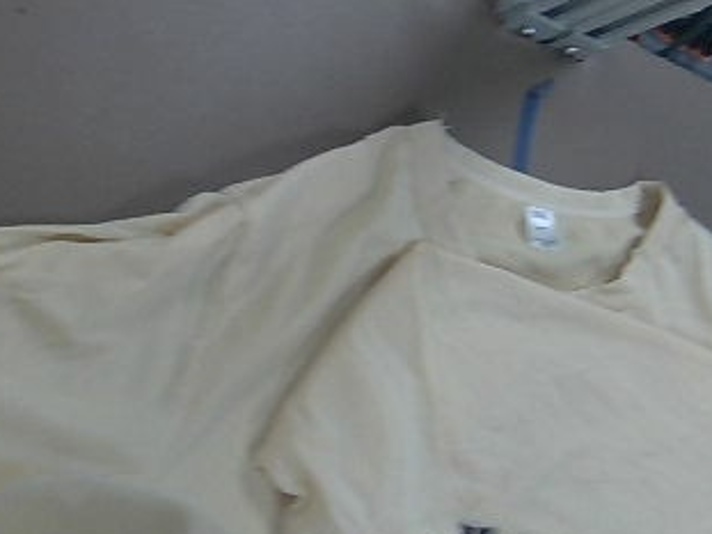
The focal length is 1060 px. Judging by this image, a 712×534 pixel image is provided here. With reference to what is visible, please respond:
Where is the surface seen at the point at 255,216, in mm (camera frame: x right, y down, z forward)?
(-45, -23, 476)

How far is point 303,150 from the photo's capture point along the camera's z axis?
19.57 inches

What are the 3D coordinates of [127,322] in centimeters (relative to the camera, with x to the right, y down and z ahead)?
(-9.4, 2.3, 43.4)

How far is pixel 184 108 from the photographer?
1.518 ft

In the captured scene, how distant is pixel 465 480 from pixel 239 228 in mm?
165

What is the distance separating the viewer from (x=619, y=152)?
621 mm

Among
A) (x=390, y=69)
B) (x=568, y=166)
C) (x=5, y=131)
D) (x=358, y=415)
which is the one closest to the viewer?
(x=5, y=131)

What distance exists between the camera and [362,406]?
49.6 centimetres

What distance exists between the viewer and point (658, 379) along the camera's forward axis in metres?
0.613

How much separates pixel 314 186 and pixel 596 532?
23.2 cm

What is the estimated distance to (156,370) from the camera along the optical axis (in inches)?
17.29

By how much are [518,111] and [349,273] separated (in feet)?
0.486

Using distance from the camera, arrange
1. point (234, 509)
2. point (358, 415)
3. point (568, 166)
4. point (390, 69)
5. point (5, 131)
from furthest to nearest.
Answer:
1. point (568, 166)
2. point (390, 69)
3. point (358, 415)
4. point (234, 509)
5. point (5, 131)

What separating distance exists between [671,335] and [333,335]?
228 millimetres

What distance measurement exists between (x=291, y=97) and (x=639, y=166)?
0.236 metres

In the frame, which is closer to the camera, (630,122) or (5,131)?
(5,131)

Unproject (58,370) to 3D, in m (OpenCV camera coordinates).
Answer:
(-0.117, 0.041, 0.415)

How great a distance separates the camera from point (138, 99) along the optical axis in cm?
45.0

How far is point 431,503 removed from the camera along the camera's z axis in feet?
1.673

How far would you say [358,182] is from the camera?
0.511m

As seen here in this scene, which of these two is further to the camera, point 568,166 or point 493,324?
point 568,166

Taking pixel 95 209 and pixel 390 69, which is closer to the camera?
pixel 95 209

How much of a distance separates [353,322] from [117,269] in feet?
0.389
